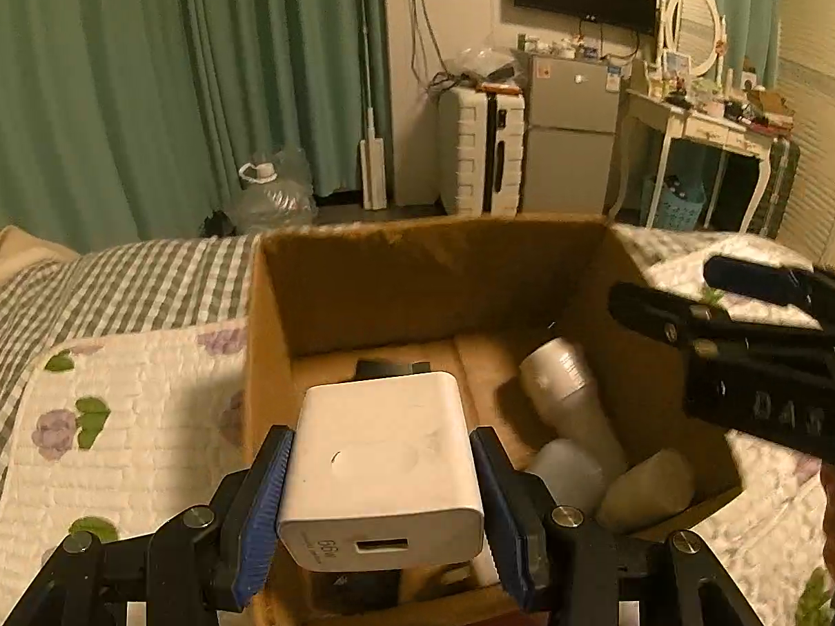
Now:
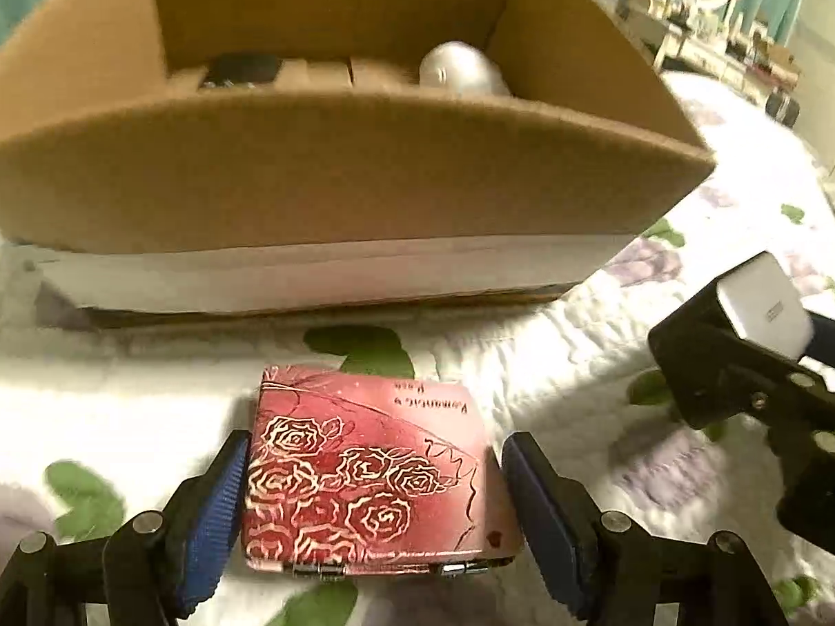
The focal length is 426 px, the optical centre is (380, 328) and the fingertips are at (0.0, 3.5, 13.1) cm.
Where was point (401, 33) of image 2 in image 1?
[495, 308]
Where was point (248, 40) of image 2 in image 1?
[364, 334]
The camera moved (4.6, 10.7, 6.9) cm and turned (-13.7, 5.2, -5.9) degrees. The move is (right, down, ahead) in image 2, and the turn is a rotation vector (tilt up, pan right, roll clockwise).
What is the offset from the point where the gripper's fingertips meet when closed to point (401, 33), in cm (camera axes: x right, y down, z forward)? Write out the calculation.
Same point in image 1: (495, 308)
Lens distortion: too large to triangulate
Estimated depth ≈ 21.6 cm
Right of the camera ≈ 1.3 cm
Down from the camera ≈ -18.1 cm
From the fingertips = (right, down, depth) - fingertips = (1.3, -18.1, 21.6) - (0.0, 3.5, 13.1) = (1.3, -21.6, 8.5) cm
Would the fingertips close on that exact spot? no
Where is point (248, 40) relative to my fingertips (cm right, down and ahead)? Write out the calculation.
Same point in image 1: (364, 334)
Lens distortion: too large to triangulate
Estimated depth ≈ 20.3 cm
Right of the camera ≈ -7.9 cm
Down from the camera ≈ -17.2 cm
From the fingertips = (right, down, depth) - fingertips = (-7.9, -17.2, 20.3) - (0.0, 3.5, 13.1) = (-7.9, -20.7, 7.2) cm
Would the fingertips close on that exact spot? no
